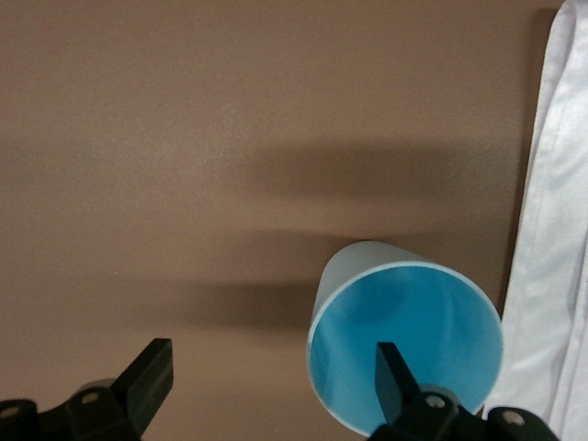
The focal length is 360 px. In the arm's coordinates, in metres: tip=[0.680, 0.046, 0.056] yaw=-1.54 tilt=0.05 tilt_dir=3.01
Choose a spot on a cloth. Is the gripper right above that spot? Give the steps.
Cloth: pixel (544, 374)
Spot straight below the gripper: (281, 311)
Error right in the image ~ 0.167 m
Error up in the image ~ -0.043 m
Image right, in the arm's axes = (cos(yaw), sin(yaw)) = (cos(-1.54), sin(-1.54)) = (0.031, -1.000)
Image up, in the arm's axes = (-sin(yaw), cos(yaw)) = (1.000, 0.031)
Move = error right * image right + error up * image up = 0.167 * (0.031, -1.000) + (-0.043) * (1.000, 0.031) = (-0.038, -0.168) m
New position = tip + move = (0.680, 0.046) + (-0.038, -0.168) = (0.642, -0.122) m
Length of the move = sqrt((-0.038)**2 + (-0.168)**2) = 0.172 m
Lined up (within 0.02 m)? 0.172 >= 0.02, so no
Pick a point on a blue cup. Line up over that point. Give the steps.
Blue cup: pixel (382, 293)
Spot straight below the gripper: (281, 311)
Error right in the image ~ 0.062 m
Error up in the image ~ 0.011 m
Image right, in the arm's axes = (cos(yaw), sin(yaw)) = (cos(-1.54), sin(-1.54)) = (0.031, -1.000)
Image up, in the arm's axes = (-sin(yaw), cos(yaw)) = (1.000, 0.031)
Move = error right * image right + error up * image up = 0.062 * (0.031, -1.000) + 0.011 * (1.000, 0.031) = (0.013, -0.062) m
New position = tip + move = (0.680, 0.046) + (0.013, -0.062) = (0.693, -0.016) m
Length of the move = sqrt(0.013**2 + (-0.062)**2) = 0.063 m
Already lined up (within 0.02 m)? 0.063 >= 0.02, so no
